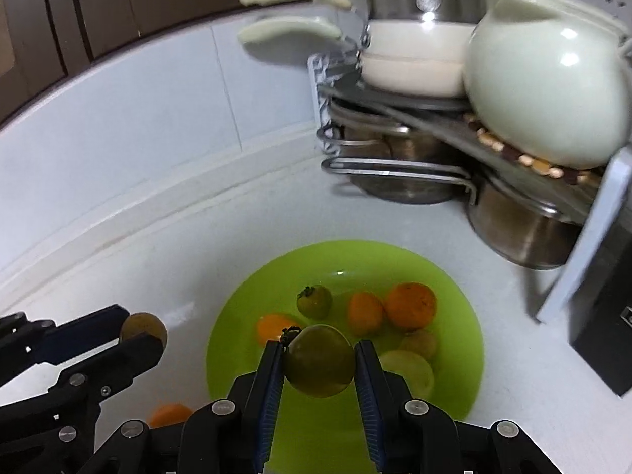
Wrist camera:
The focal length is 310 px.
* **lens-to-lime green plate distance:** 183 mm.
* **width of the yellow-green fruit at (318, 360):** 27 mm.
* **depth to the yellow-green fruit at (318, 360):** 107 mm.
